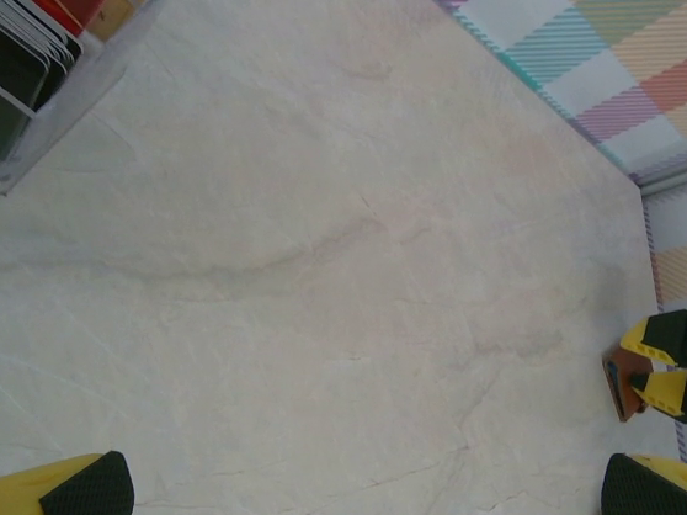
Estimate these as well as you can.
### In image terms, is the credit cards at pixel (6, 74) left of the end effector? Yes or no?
yes

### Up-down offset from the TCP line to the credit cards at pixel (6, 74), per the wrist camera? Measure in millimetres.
up by 69 mm

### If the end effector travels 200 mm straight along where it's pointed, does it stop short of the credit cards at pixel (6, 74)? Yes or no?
no

